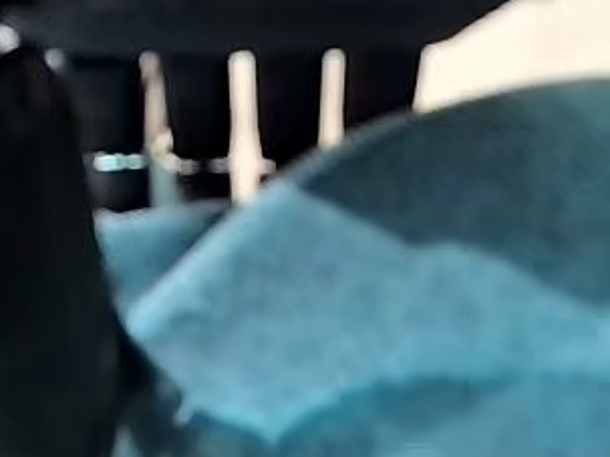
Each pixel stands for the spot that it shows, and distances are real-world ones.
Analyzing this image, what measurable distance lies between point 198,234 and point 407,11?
61 millimetres

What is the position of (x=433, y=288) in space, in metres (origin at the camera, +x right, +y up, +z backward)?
(0.020, -0.009, -0.096)

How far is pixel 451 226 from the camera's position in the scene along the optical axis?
0.319 ft

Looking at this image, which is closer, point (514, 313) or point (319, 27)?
point (319, 27)

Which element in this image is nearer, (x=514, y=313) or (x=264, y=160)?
(x=514, y=313)

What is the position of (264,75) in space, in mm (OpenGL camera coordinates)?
(-8, 29, -113)

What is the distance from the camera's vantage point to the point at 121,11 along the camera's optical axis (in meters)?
0.064

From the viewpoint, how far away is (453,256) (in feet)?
0.316

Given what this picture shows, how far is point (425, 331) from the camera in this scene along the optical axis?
9.6 cm

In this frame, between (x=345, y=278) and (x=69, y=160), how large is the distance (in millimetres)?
47

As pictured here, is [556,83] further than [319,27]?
Yes

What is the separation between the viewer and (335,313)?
0.097 meters

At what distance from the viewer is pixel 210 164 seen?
0.417 feet

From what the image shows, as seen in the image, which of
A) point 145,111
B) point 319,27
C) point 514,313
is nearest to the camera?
point 319,27

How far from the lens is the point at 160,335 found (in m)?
0.098

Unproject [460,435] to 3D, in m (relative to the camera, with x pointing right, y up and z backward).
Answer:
(0.023, -0.031, -0.097)

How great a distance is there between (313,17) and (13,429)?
58mm

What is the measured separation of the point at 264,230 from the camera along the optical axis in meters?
0.098

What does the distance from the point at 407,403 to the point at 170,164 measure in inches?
2.63

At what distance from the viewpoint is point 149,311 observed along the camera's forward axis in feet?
0.325

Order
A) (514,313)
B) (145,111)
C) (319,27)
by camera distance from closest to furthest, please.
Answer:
(319,27)
(514,313)
(145,111)

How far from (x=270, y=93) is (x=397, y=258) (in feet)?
0.138

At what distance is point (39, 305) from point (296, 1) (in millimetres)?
44
